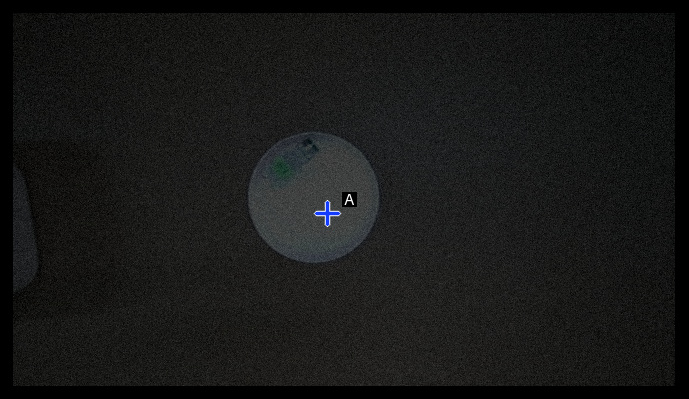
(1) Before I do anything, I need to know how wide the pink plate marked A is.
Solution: 18.7 cm
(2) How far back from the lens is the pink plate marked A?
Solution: 66.4 cm
